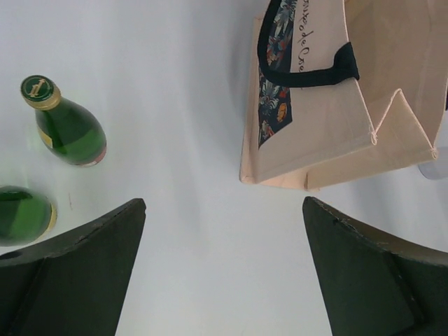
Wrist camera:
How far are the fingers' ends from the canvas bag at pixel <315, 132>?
~0.186 m
